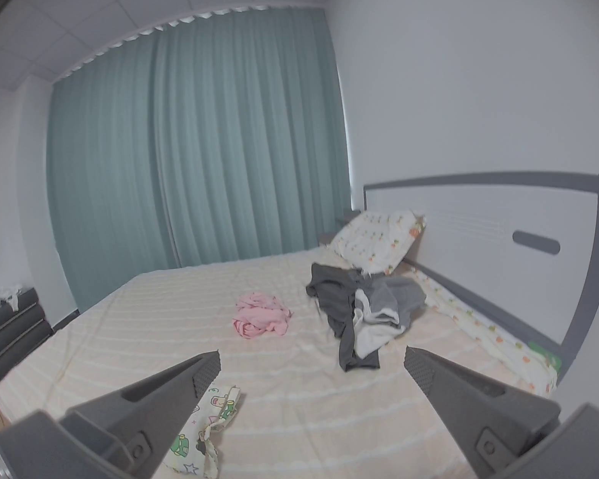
farthest of pixel (x=228, y=357) and pixel (x=373, y=139): pixel (x=373, y=139)
more remote of pixel (x=353, y=85) and pixel (x=182, y=291): pixel (x=353, y=85)
line length pixel (x=182, y=291) to pixel (x=331, y=113) (cm): 186
shallower of pixel (x=138, y=238) and pixel (x=415, y=247): pixel (x=415, y=247)
pixel (x=373, y=139) to pixel (x=415, y=247) dist (cm): 81
camera range to pixel (x=331, y=113) (cm): 166
straight-line distance pixel (x=138, y=238) to pixel (x=353, y=85) (cm): 229
